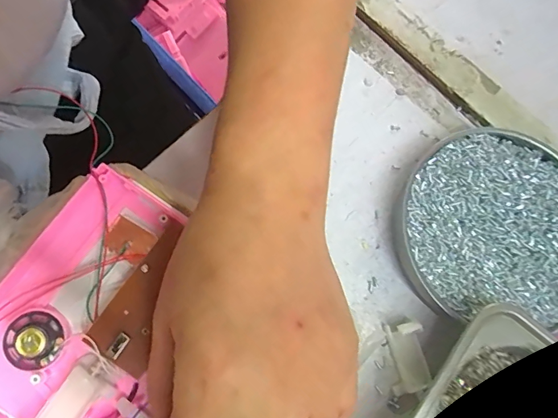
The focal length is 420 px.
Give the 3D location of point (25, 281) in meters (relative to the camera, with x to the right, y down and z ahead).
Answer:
(-0.133, 0.038, 0.212)

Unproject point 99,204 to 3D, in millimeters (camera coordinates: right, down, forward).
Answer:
(-98, -2, 224)

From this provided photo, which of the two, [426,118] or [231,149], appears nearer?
[231,149]

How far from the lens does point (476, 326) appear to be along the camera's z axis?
0.243 metres

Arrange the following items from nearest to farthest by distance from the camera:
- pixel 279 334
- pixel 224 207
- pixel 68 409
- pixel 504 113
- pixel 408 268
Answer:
pixel 279 334 → pixel 224 207 → pixel 68 409 → pixel 408 268 → pixel 504 113

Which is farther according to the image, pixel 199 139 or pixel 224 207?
pixel 199 139

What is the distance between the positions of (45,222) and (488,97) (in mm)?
311

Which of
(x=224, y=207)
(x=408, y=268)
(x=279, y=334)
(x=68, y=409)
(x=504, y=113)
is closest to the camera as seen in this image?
(x=279, y=334)

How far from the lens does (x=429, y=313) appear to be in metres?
0.277

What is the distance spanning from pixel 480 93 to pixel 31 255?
0.318 meters

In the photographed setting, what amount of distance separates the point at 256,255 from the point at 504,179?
0.684 feet

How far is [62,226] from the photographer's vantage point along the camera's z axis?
22.0cm

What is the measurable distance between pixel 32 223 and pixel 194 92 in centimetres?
38.1

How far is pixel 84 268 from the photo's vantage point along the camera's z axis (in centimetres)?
22.2

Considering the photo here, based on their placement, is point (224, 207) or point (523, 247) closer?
point (224, 207)

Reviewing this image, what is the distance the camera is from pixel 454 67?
0.321 m

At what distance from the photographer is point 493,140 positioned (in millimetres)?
291

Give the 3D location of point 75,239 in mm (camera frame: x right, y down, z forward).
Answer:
(-110, 17, 221)

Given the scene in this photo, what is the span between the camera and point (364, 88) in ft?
1.039

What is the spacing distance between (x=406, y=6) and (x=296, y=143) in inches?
8.44

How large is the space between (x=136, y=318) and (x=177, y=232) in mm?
49

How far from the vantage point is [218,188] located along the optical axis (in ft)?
0.573

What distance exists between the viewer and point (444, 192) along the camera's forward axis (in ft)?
0.932
